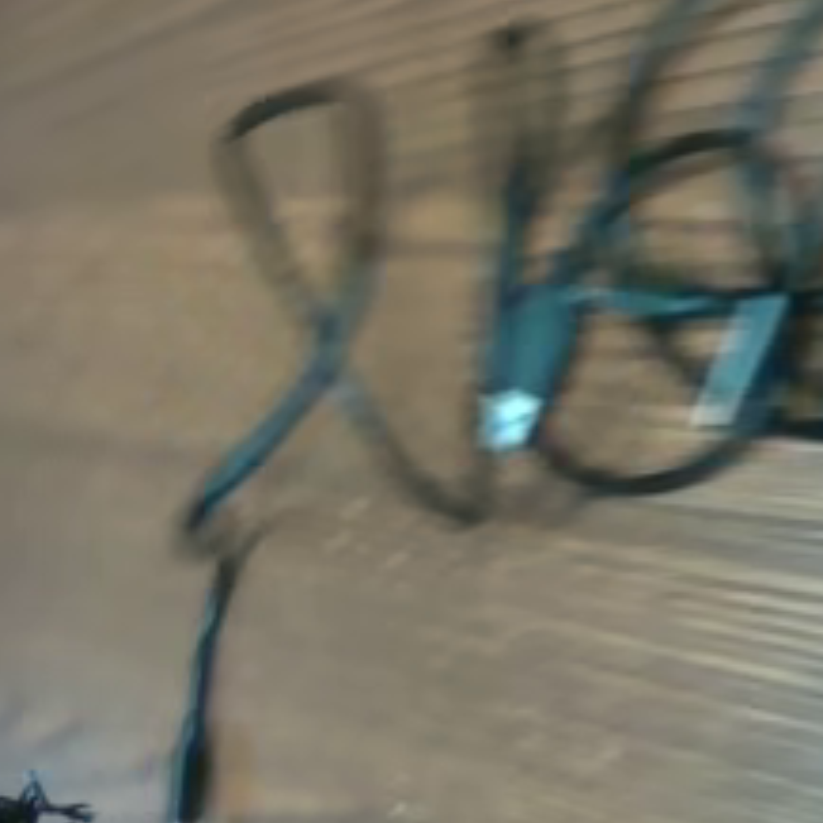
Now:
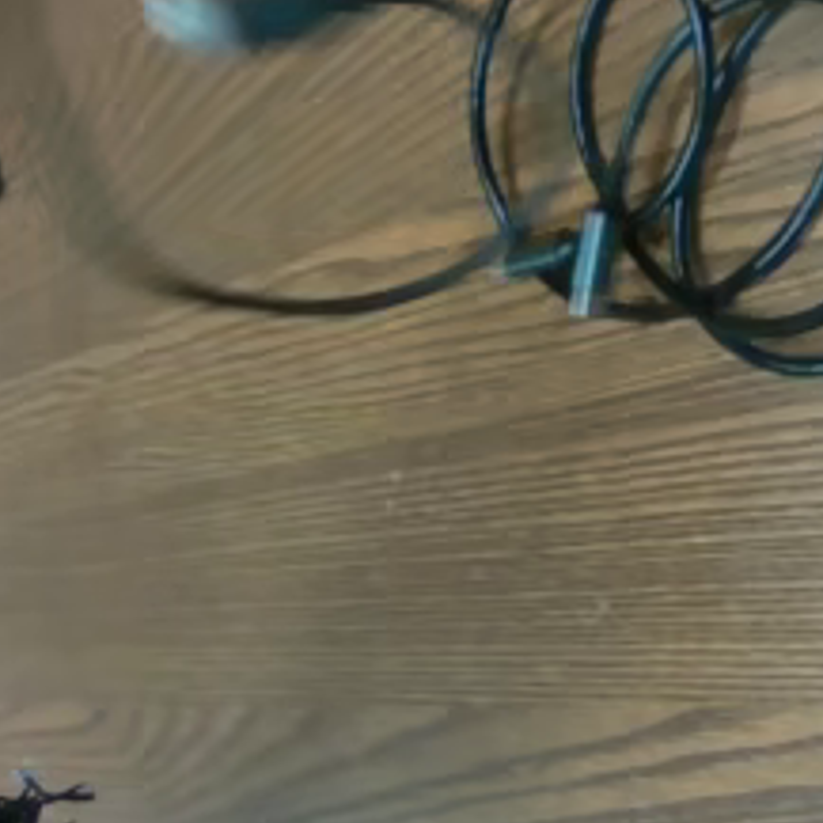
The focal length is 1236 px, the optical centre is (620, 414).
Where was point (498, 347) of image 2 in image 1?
[552, 396]
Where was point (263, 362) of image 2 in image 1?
[205, 309]
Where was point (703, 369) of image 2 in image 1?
out of view
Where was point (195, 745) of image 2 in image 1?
out of view
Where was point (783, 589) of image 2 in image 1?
out of view
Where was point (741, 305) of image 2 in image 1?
out of view
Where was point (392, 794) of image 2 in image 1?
out of view
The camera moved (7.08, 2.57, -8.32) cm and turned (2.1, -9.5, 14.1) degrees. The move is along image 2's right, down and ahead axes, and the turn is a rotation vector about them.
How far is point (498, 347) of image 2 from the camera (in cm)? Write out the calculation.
Same point in image 1: (552, 396)
Lens distortion: small
Without the rotation = (552, 396) rotated by (-2.1, 9.5, -14.1) degrees = (759, 433)
Shift in x = 759 - 498 = 261 px
Pixels from centre = 759 - 620 = 139 px
Depth = (focal length * move right - pixels from centre * move ahead) / shift = (1236 * 7.08 - 139 * (-8.32)) / 261 = (8750.88 - (-1156.48)) / 261 = 9907.36 / 261 = 38.0 cm
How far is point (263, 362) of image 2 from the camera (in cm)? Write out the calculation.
Same point in image 1: (205, 309)
Lens distortion: small
Without the rotation = (205, 309) rotated by (-2.1, 9.5, -14.1) degrees = (414, 433)
Shift in x = 414 - 263 = 151 px
Pixels from centre = 414 - 620 = -206 px
Depth = (focal length * move right - pixels from centre * move ahead) / shift = (1236 * 7.08 - (-206) * (-8.32)) / 151 = (8750.88 - 1713.92) / 151 = 7036.96 / 151 = 46.6 cm
